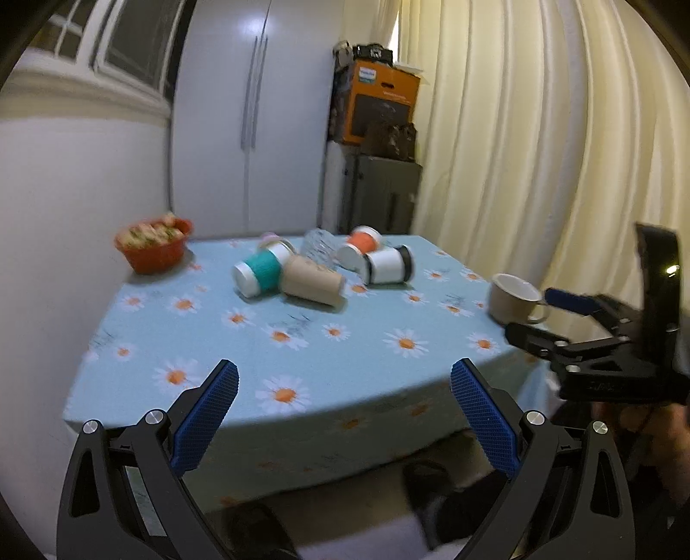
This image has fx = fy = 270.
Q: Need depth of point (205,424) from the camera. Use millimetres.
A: 76
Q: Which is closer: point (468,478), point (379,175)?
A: point (468,478)
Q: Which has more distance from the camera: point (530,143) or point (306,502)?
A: point (530,143)
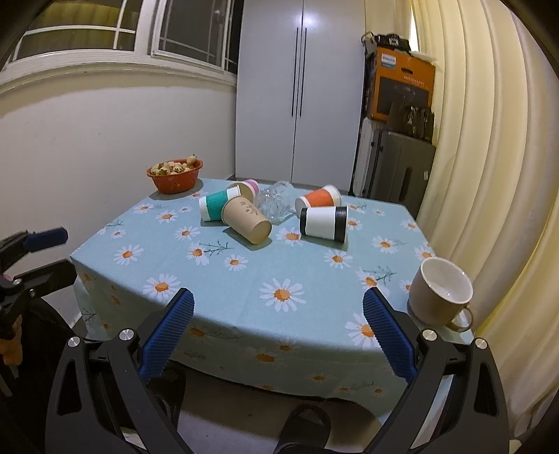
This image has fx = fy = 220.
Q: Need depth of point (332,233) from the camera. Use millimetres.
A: 397
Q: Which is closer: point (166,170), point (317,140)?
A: point (166,170)
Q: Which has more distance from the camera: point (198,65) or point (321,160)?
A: point (321,160)
